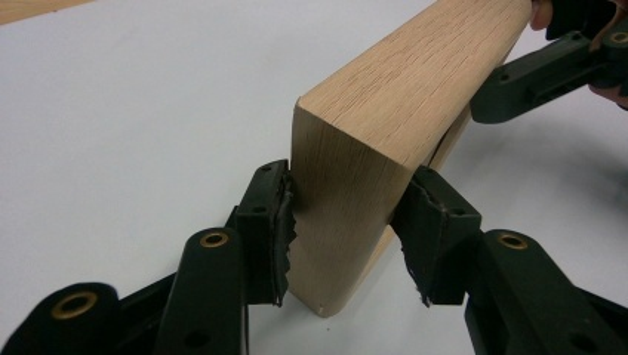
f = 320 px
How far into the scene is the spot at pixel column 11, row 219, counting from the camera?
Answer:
173 mm
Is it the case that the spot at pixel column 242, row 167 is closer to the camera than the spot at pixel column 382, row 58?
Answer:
No
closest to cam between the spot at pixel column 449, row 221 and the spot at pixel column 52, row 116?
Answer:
The spot at pixel column 449, row 221
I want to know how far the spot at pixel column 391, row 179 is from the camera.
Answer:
75 mm
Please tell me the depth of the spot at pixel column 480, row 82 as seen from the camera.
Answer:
97 mm
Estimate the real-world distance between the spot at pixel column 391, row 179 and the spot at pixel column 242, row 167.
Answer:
151 mm
